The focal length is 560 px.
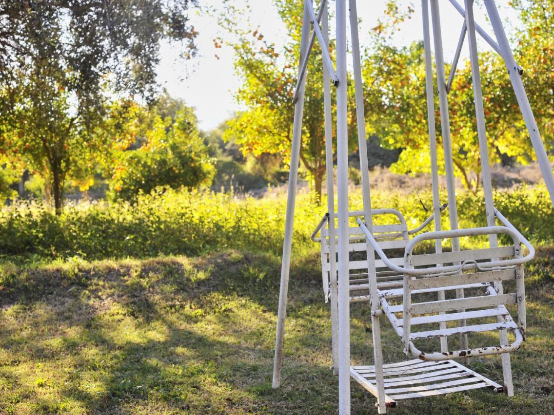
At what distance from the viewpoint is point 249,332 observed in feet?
18.6

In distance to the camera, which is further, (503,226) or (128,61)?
(128,61)

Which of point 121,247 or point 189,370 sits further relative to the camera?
point 121,247

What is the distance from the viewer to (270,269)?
7.32 m

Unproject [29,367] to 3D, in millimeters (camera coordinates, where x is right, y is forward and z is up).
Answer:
(-2048, 4633, -1332)

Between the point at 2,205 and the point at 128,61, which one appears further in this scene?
the point at 2,205

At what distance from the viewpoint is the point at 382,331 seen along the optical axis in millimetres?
5662

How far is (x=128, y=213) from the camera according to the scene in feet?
30.0

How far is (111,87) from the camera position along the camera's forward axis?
7.38m

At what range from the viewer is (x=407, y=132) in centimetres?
1169

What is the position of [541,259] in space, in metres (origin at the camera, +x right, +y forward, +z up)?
(3.28, 7.03, -0.64)

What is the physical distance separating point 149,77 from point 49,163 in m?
4.67

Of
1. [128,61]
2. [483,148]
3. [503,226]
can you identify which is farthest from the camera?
[128,61]

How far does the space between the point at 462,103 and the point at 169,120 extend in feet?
19.4

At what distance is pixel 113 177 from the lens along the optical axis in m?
12.9

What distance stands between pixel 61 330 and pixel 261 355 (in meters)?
2.14

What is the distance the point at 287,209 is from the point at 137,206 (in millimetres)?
6029

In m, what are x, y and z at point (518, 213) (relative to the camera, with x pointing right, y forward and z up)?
(4.06, 9.52, -0.10)

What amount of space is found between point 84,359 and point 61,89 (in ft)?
15.3

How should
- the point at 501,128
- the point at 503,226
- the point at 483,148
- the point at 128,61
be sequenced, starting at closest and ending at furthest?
the point at 503,226
the point at 483,148
the point at 128,61
the point at 501,128

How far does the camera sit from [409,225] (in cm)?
865

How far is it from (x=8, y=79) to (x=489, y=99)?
826 cm

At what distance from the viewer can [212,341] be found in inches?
210
